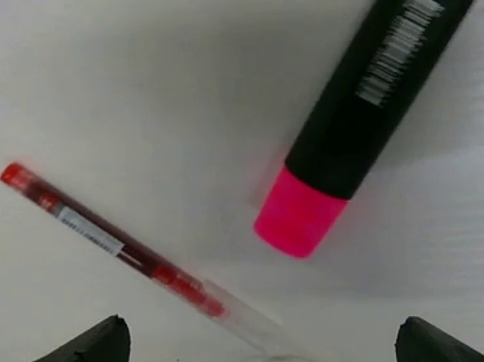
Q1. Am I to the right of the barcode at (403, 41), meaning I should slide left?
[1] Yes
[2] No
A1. 2

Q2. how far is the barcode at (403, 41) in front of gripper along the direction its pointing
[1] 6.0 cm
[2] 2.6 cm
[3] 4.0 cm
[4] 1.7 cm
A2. 1

